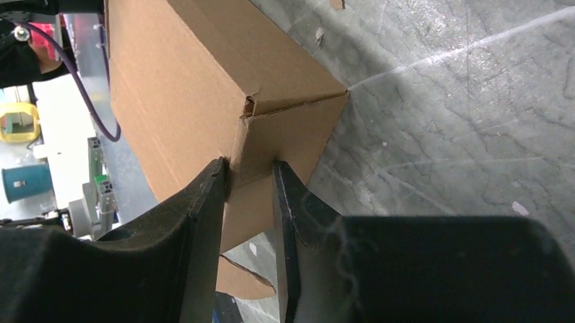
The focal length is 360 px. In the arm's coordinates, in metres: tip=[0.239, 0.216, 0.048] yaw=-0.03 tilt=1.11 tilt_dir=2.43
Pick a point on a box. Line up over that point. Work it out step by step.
Box: at (223, 91)
Spot straight below the gripper: (251, 168)
Gap right in the picture ≈ -0.002 m
Gap up in the picture ≈ 0.033 m
Picture right, in the arm's axes = (cos(yaw), sin(yaw)) = (cos(-0.03), sin(-0.03)) = (1.000, -0.030)
Picture up, in the arm's axes = (-sin(yaw), cos(yaw)) = (0.030, 1.000)
Move = gap right * picture right + gap up * picture up = -0.002 * (1.000, -0.030) + 0.033 * (0.030, 1.000) = (-0.001, 0.033) m
Target = tip + move = (0.239, 0.216) + (-0.001, 0.033) = (0.238, 0.249) m
Distance to move = sqrt((-0.001)^2 + 0.033^2) = 0.033 m
Lined up before moving (within 0.02 m)? 0.033 >= 0.02, so no
